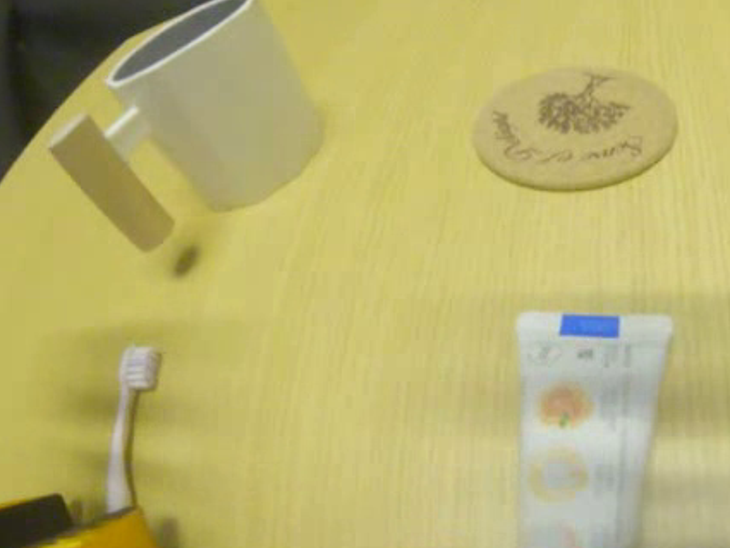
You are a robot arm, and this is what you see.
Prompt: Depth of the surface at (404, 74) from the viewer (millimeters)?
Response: 316

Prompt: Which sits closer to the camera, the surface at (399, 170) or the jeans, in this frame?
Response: can't see any jeans

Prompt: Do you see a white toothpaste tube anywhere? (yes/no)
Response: yes

